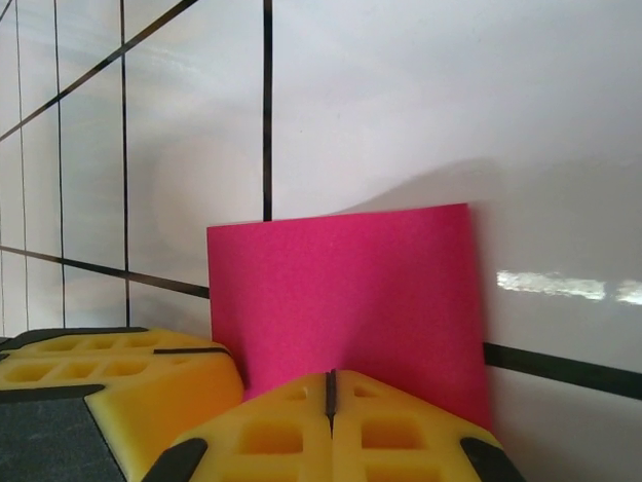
(1) Which lies at a shorter distance from the camera: the point at (22,144) or the point at (316,147)?
Solution: The nearer one is the point at (316,147).
(2) Which lies at a shorter distance from the camera: the point at (487,194) or the point at (75,385)?
Solution: The nearer one is the point at (487,194).
(3) Which lies at a shorter distance from the camera: the point at (166,284) or the point at (37,337)?
Solution: The nearer one is the point at (37,337).
(4) Could you estimate how far the point at (173,11) is from the camera? No need to be exact.
Solution: The point at (173,11) sits about 15 cm away.
